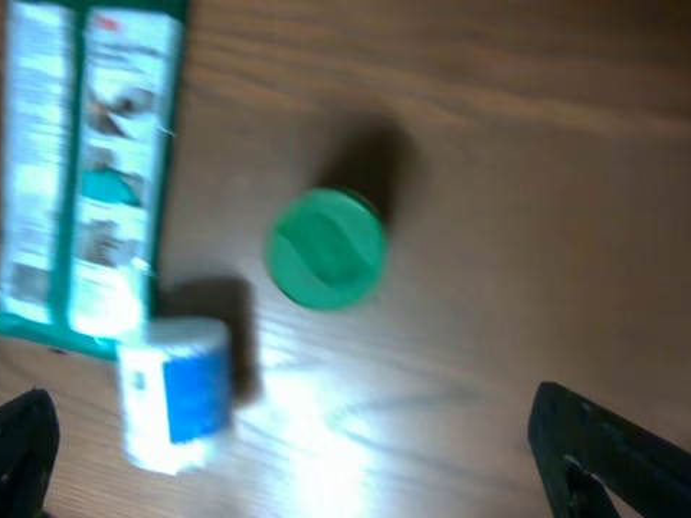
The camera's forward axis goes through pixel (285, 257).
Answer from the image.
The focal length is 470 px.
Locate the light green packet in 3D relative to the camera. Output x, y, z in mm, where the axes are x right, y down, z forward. (-136, -146, 329)
